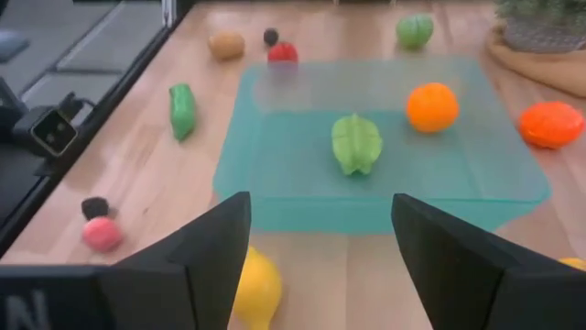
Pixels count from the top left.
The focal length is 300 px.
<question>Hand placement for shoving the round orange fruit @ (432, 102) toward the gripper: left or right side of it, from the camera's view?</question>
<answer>right</answer>
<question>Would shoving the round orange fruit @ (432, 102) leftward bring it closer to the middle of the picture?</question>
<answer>yes</answer>
